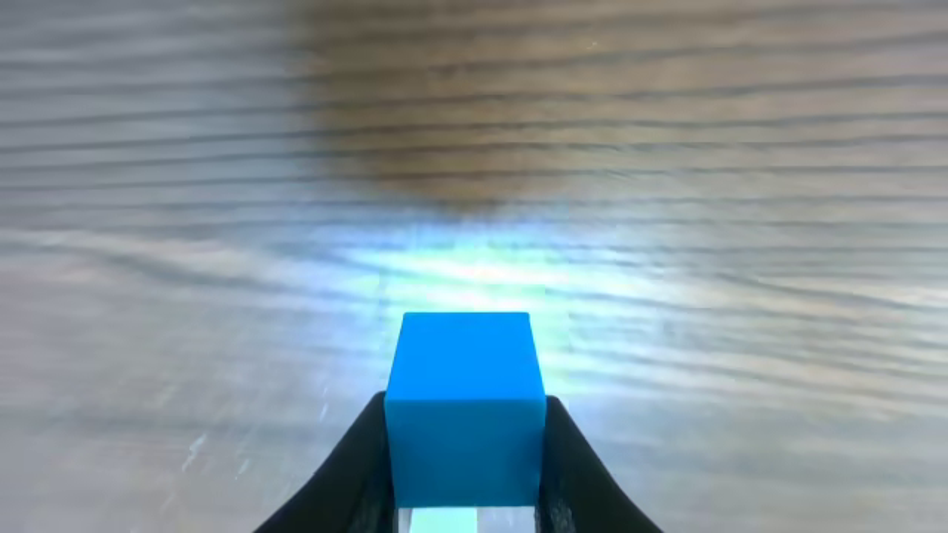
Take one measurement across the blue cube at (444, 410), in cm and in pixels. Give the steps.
Physical span: about 2.6 cm
Edges: (385, 410), (545, 410)
Span in the image = 545 - 385 = 160 px
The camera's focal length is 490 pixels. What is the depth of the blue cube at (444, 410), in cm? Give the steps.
Depth = focal length * physical span / span in the image = 490 * 2.6 / 160 = 8.0 cm
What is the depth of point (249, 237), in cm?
15.7
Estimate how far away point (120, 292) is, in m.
0.164
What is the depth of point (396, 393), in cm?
7.8
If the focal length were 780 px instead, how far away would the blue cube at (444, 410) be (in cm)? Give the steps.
Depth = focal length * physical span / span in the image = 780 * 2.6 / 160 = 12.7 cm
